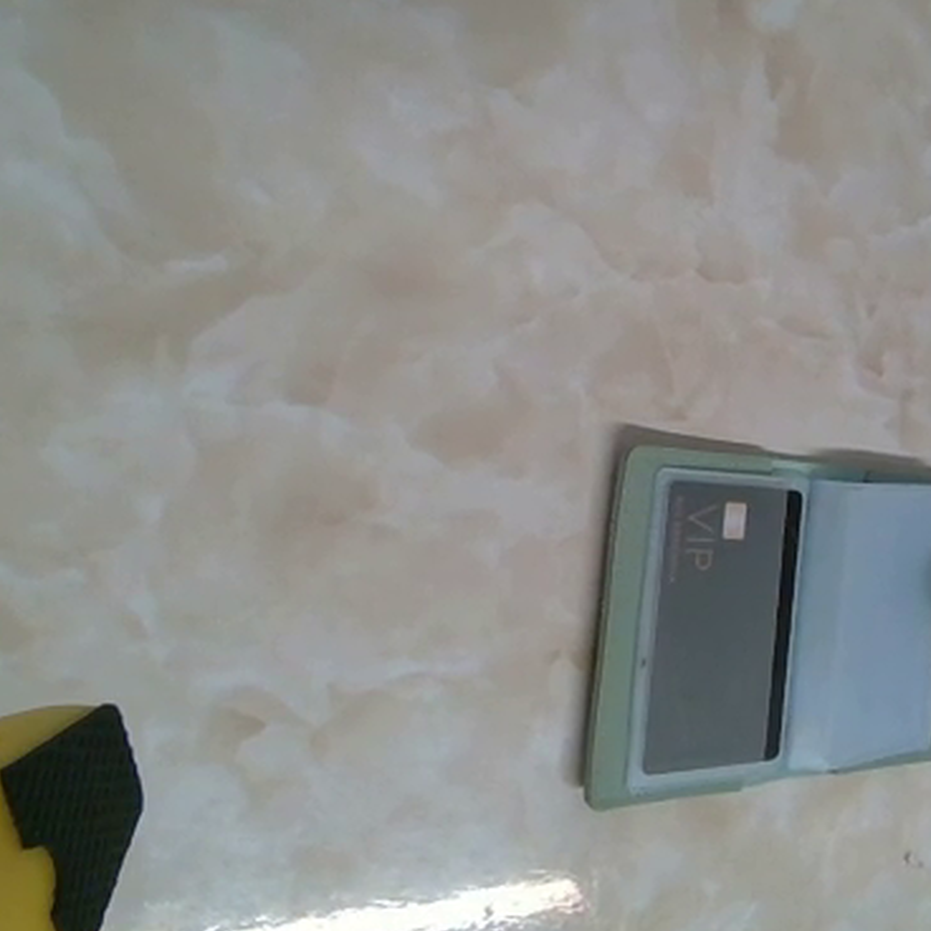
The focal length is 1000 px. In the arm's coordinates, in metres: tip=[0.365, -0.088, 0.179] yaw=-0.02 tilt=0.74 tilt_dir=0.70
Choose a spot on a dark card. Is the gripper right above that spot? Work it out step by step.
Dark card: pixel (724, 623)
Going straight down, the gripper lands at: (213, 548)
Gap right in the picture ≈ 0.146 m
Gap up in the picture ≈ -0.031 m
Picture right, in the arm's axes = (cos(yaw), sin(yaw)) = (cos(-0.02), sin(-0.02)) = (1.000, -0.020)
Picture up, in the arm's axes = (-sin(yaw), cos(yaw)) = (0.020, 1.000)
Move = gap right × picture right + gap up × picture up = 0.146 × (1.000, -0.020) + (-0.031) × (0.020, 1.000) = (0.145, -0.034) m
Goal = tip + move = (0.365, -0.088) + (0.145, -0.034) = (0.510, -0.122) m
Distance to move = √(0.145² + (-0.034)²) = 0.149 m
Lined up (within 0.02 m)? 0.149 ≥ 0.02, so no
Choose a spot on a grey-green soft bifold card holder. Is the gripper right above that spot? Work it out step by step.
Grey-green soft bifold card holder: pixel (871, 623)
Going straight down, the gripper lands at: (213, 548)
Gap right in the picture ≈ 0.207 m
Gap up in the picture ≈ -0.038 m
Picture right, in the arm's axes = (cos(yaw), sin(yaw)) = (cos(-0.02), sin(-0.02)) = (1.000, -0.020)
Picture up, in the arm's axes = (-sin(yaw), cos(yaw)) = (0.020, 1.000)
Move = gap right × picture right + gap up × picture up = 0.207 × (1.000, -0.020) + (-0.038) × (0.020, 1.000) = (0.206, -0.042) m
Goal = tip + move = (0.365, -0.088) + (0.206, -0.042) = (0.571, -0.130) m
Distance to move = √(0.206² + (-0.042)²) = 0.210 m
Lined up (within 0.02 m)? 0.210 ≥ 0.02, so no
